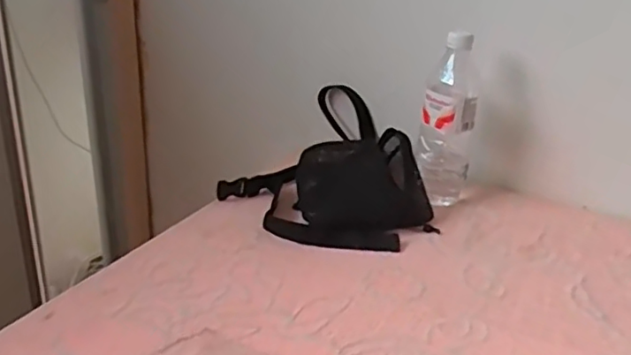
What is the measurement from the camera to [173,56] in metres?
1.132

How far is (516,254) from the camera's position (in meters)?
0.716

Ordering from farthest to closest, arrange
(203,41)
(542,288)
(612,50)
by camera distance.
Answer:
(203,41) → (612,50) → (542,288)

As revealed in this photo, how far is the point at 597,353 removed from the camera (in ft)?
1.859

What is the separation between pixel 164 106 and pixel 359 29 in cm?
39.2

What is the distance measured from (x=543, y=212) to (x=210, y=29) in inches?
26.61

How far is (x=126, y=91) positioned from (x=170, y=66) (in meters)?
0.096

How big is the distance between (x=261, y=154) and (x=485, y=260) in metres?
0.647

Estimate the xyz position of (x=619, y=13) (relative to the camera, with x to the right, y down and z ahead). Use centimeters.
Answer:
(50.2, -27.1, 102.3)

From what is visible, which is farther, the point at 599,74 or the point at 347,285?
the point at 599,74

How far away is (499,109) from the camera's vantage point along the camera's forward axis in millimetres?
876

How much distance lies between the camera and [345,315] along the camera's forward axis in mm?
598

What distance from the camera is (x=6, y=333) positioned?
542 mm

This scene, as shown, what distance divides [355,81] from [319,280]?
1.996ft

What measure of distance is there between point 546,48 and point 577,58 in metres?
0.054

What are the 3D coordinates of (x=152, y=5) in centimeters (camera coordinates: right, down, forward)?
(-28.4, -29.9, 107.7)

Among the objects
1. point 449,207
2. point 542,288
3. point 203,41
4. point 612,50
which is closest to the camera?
point 542,288

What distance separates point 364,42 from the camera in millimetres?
1144

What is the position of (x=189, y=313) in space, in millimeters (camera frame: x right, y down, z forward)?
(-119, 128, 583)

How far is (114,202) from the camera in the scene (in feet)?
4.251

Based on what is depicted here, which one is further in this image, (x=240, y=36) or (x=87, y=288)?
(x=240, y=36)

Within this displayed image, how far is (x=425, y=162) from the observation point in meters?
0.819

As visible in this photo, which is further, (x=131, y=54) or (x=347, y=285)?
(x=131, y=54)
